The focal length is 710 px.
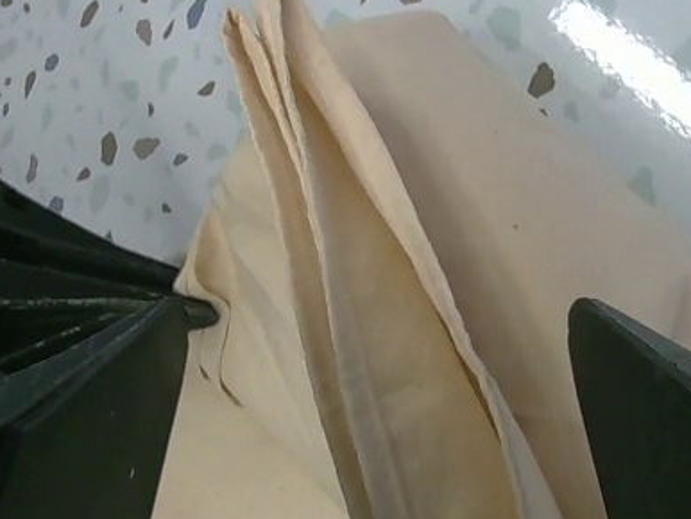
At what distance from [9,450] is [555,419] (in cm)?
15.0

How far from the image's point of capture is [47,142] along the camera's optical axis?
46.7 centimetres

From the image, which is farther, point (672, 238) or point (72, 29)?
point (72, 29)

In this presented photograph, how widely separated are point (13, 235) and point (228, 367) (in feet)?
0.29

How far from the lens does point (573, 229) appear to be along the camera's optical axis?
0.23m

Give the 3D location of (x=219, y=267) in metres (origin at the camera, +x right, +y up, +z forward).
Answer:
(-0.047, -0.003, 0.268)

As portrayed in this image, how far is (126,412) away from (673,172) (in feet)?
0.66

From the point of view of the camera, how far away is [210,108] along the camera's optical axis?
14.94 inches

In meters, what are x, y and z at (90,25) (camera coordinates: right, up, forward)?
(-0.163, 0.150, 0.452)

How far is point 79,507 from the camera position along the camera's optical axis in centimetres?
10.1

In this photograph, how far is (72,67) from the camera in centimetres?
45.9

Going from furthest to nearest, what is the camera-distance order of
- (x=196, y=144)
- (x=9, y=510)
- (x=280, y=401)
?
(x=196, y=144), (x=280, y=401), (x=9, y=510)

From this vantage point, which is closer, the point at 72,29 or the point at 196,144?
the point at 196,144

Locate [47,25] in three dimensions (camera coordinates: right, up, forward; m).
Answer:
(-0.203, 0.159, 0.482)

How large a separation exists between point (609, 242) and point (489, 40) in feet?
0.35

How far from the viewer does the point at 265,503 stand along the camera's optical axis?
27.5 cm

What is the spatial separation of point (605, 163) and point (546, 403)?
101 millimetres

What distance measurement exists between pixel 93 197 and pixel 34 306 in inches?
8.00

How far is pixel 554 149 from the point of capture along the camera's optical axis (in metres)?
0.24

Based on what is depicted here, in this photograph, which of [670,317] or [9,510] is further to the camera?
[670,317]

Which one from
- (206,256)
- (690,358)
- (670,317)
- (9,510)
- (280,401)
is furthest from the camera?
(206,256)

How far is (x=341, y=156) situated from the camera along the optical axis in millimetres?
185

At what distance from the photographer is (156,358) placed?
133 millimetres
